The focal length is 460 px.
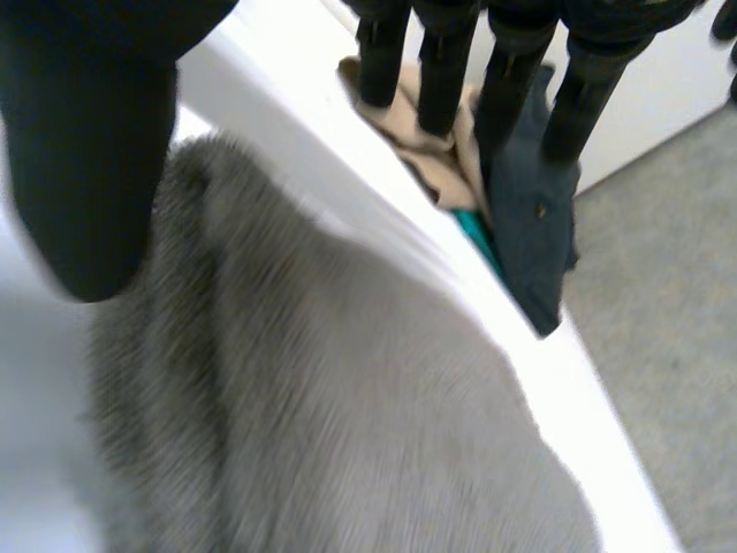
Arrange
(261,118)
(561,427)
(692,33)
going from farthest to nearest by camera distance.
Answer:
(692,33) → (561,427) → (261,118)

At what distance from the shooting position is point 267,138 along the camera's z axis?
0.996ft

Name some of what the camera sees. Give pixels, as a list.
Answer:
- towel [347, 438]

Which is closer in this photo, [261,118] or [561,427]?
[261,118]

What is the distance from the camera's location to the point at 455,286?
40.4 centimetres

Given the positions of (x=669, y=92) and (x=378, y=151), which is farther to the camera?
(x=669, y=92)

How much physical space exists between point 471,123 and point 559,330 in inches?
13.48

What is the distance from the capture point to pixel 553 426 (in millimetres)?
407

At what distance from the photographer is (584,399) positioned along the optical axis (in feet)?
1.789

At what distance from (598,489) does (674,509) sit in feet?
0.825

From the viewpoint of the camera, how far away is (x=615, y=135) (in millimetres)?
795

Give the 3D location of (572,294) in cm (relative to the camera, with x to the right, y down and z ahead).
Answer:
(36.2, 3.8, 78.6)

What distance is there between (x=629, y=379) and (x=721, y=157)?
0.389 m

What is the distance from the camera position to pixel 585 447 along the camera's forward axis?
44.6 cm

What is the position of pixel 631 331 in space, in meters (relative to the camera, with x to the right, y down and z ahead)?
(0.410, 0.090, 0.691)

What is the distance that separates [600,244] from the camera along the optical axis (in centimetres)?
79.2

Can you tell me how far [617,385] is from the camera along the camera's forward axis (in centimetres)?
67.0

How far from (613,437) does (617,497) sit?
0.442ft
